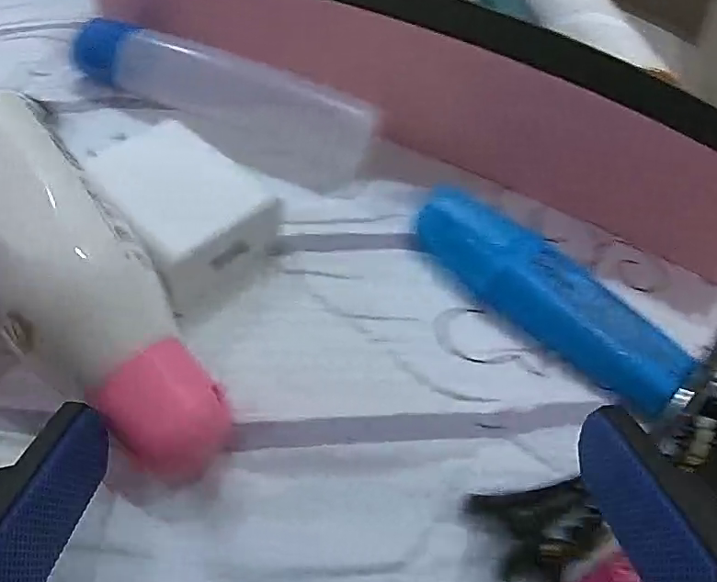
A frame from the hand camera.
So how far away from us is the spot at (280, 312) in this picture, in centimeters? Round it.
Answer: Its depth is about 15 cm.
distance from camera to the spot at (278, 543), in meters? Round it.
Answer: Approximately 0.11 m.
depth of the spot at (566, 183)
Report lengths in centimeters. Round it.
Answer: 18 cm, roughly.
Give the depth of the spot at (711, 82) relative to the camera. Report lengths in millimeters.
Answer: 241 mm or so.
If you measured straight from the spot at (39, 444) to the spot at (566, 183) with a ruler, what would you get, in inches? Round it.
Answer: roughly 7 in
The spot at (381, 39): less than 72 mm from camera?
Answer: nope
